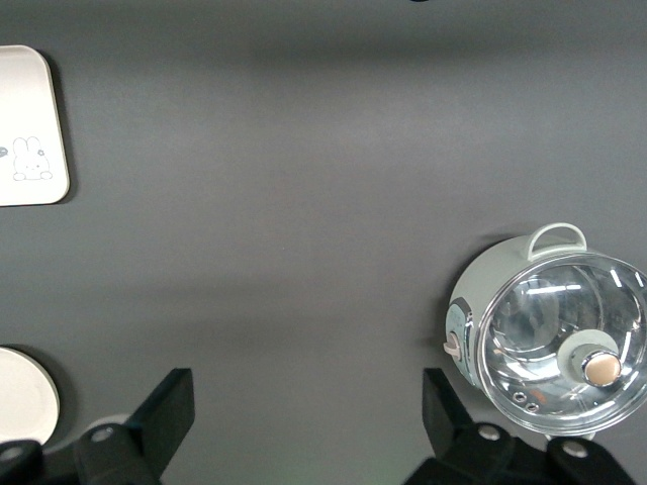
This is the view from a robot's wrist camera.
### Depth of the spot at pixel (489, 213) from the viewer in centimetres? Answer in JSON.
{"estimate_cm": 59.3}

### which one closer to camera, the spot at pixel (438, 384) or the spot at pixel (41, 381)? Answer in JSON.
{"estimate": "spot at pixel (438, 384)"}

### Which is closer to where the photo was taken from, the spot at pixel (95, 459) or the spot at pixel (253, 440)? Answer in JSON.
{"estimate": "spot at pixel (95, 459)"}

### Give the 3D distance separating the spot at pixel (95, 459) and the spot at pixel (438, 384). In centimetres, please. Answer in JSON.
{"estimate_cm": 10.3}

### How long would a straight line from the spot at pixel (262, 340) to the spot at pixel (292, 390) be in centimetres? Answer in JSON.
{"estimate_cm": 10.2}

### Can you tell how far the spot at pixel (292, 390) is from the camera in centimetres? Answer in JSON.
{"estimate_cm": 65.2}

